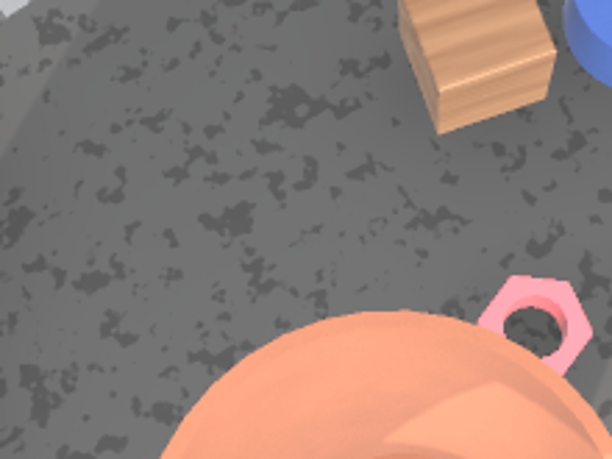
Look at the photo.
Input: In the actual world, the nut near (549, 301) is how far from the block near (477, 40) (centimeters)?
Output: ~7.0 cm
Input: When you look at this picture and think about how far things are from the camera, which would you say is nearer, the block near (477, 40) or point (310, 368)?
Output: I'd say point (310, 368).
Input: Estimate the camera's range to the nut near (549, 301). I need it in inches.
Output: It's roughly 11.7 in from the lens.
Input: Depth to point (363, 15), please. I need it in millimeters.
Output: The depth is 335 mm.
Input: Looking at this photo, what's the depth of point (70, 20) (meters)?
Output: 0.344 m from the camera.
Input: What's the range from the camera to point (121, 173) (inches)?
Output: Point (121, 173) sits about 13.0 in away.
